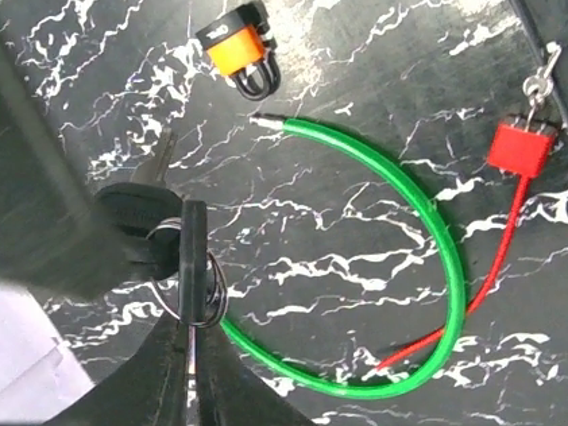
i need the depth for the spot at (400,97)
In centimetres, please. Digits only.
45.0
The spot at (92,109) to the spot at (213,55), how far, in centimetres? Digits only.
18.2
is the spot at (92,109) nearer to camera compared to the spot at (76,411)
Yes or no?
no
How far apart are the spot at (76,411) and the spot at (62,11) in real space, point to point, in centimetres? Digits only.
55.2
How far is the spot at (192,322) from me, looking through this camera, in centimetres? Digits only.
12.3
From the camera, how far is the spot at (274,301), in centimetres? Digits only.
59.7
